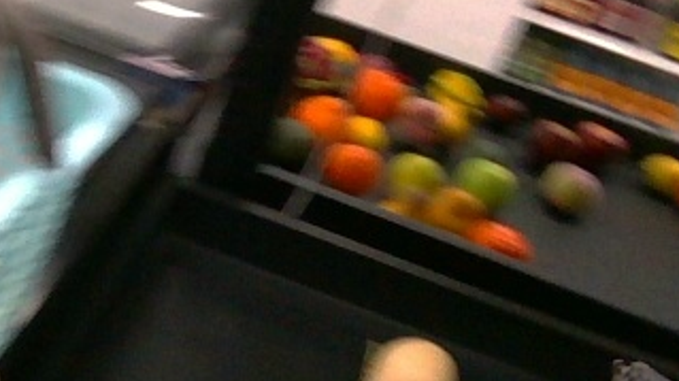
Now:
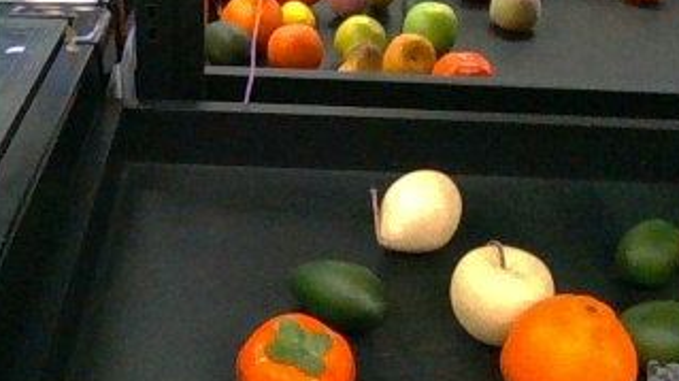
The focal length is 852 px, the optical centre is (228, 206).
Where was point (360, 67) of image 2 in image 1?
[404, 210]
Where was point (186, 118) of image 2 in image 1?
[231, 212]
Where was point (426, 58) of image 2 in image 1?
[469, 218]
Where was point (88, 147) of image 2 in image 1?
[135, 216]
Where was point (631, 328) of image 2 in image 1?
out of view
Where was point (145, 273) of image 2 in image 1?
[147, 351]
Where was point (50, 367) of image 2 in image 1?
out of view
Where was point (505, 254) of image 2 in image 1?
out of view
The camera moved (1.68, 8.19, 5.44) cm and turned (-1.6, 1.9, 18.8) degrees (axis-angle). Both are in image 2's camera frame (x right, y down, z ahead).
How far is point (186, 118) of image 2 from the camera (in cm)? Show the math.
Match in image 1: (231, 212)
Lens distortion: small
With the camera's turn undone = (231, 212) rotated by (1.6, -1.9, -18.8) degrees = (201, 192)
Disparity in y = 192 − 118 = 74 px
Pixels from centre = 192 − 206 = -14 px
Depth = (focal length × move down − pixels from centre × move ahead) ÷ disparity = (852 × 8.19 − (-14) × 5.44) ÷ 74 = (6977.88 − (-76.16)) ÷ 74 = 7054.04 ÷ 74 = 95.3 cm
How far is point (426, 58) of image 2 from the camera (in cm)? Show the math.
Match in image 1: (469, 218)
Lens distortion: small
With the camera's turn undone = (469, 218) rotated by (1.6, -1.9, -18.8) degrees = (427, 121)
Disparity in y = 121 − 58 = 63 px
Pixels from centre = 121 − 206 = -85 px
Depth = (focal length × move down − pixels from centre × move ahead) ÷ disparity = (852 × 8.19 − (-85) × 5.44) ÷ 63 = (6977.88 − (-462.4)) ÷ 63 = 7440.28 ÷ 63 = 118.1 cm
